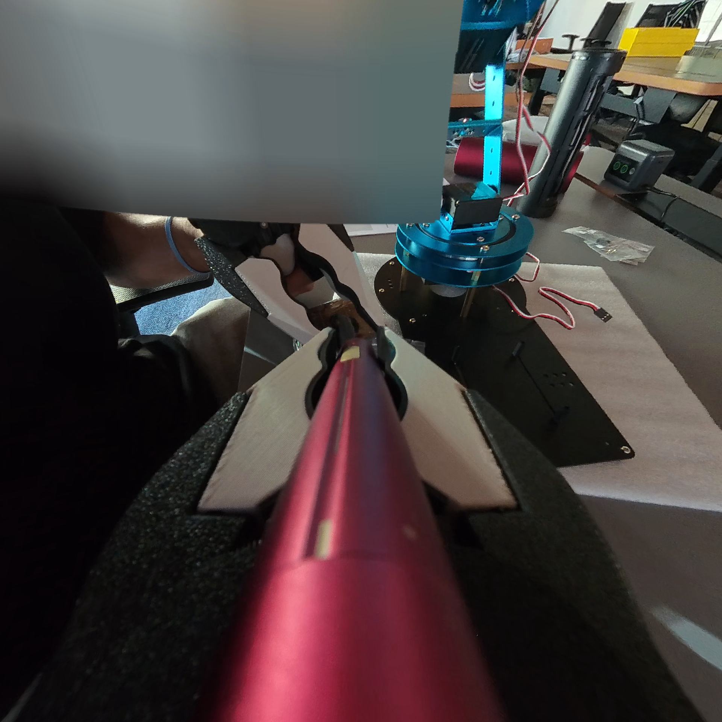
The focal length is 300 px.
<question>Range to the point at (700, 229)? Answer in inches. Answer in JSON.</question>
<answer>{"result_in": 17.4}</answer>
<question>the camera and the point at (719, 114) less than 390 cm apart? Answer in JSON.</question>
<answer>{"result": true}</answer>
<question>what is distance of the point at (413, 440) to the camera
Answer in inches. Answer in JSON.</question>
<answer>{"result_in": 3.0}</answer>
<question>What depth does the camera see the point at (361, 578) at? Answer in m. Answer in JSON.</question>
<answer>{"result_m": 0.039}</answer>
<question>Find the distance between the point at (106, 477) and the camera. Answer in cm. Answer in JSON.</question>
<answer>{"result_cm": 25.0}</answer>
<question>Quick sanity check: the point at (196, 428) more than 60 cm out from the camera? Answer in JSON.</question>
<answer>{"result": false}</answer>
